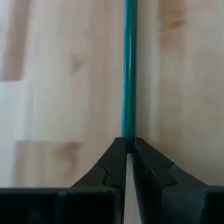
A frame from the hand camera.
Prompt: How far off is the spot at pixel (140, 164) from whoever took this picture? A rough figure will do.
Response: 3 inches.

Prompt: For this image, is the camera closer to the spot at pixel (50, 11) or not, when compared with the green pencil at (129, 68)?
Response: No.

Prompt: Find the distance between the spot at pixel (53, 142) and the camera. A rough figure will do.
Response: 4 inches.

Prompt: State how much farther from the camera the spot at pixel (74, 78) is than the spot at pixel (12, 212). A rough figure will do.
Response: 3 inches.

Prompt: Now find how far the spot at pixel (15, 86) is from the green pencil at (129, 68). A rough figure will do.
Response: 3 inches.

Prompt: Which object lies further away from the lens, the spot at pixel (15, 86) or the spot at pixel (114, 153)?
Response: The spot at pixel (15, 86).

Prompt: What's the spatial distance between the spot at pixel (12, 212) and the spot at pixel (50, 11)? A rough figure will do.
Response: 5 inches.

